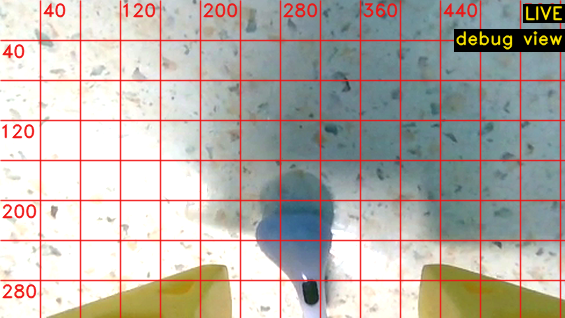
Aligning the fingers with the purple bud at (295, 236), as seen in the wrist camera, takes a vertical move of 9 millimetres up.
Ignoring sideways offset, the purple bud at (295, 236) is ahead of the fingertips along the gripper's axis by 5 millimetres.
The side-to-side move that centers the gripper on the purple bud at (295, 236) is 6 millimetres left.
